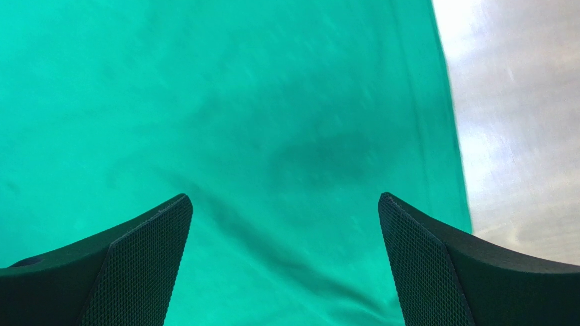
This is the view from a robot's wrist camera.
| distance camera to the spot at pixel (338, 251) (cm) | 24.5 |
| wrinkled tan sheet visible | no |
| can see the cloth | yes |
